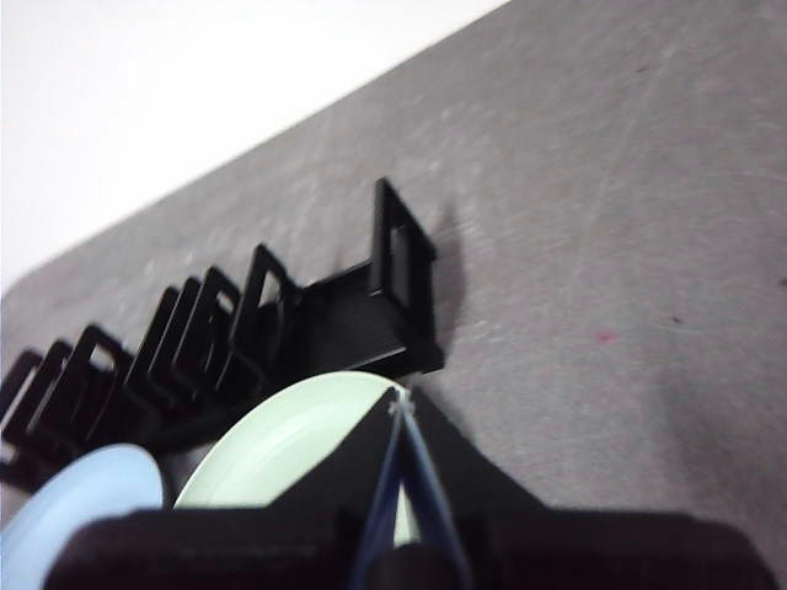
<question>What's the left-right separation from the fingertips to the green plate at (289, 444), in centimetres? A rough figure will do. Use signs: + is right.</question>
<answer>-8</answer>
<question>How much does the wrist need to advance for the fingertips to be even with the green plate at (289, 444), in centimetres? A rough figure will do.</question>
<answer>20</answer>
